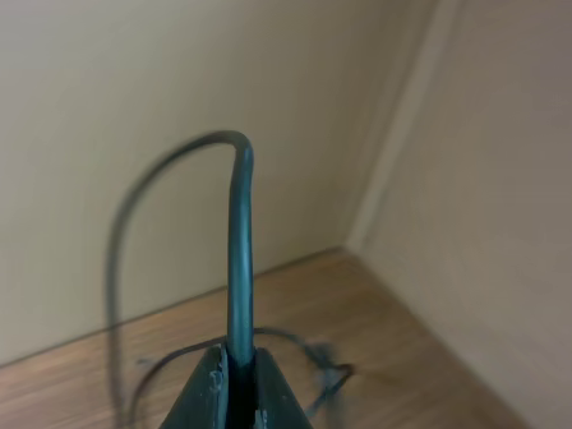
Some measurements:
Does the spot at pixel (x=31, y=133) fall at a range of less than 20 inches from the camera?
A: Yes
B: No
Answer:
A: Yes
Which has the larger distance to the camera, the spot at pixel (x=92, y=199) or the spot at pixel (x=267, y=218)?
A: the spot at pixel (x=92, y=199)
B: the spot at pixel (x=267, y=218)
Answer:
B: the spot at pixel (x=267, y=218)
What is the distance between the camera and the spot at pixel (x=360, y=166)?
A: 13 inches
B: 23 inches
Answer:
B: 23 inches
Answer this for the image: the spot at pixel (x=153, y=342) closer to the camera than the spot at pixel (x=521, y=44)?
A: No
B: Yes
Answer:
A: No
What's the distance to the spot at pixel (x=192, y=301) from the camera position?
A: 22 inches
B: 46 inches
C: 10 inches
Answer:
A: 22 inches
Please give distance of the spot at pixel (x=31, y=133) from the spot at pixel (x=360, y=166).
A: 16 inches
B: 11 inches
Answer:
A: 16 inches
